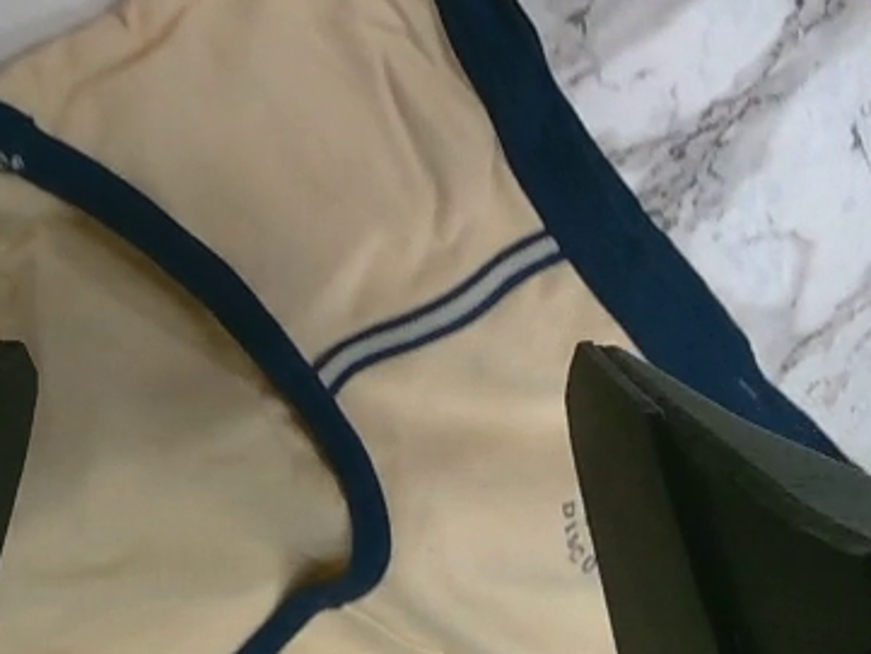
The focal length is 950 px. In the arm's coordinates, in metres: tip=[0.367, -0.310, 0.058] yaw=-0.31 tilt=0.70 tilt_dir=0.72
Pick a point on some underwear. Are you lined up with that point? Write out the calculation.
Underwear: pixel (297, 225)
Spot straight below the gripper: (236, 304)
Offset right in the image ≈ 0.014 m
Offset up in the image ≈ 0.012 m
Image right, in the arm's axes = (cos(yaw), sin(yaw)) = (cos(-0.31), sin(-0.31)) = (0.952, -0.305)
Image up, in the arm's axes = (-sin(yaw), cos(yaw)) = (0.305, 0.952)
Move = offset right * image right + offset up * image up = 0.014 * (0.952, -0.305) + 0.012 * (0.305, 0.952) = (0.017, 0.007) m
Goal = tip + move = (0.367, -0.310) + (0.017, 0.007) = (0.384, -0.303) m
Length of the move = sqrt(0.017^2 + 0.007^2) = 0.018 m
Lined up (within 0.02 m)? 0.018 < 0.02, so yes
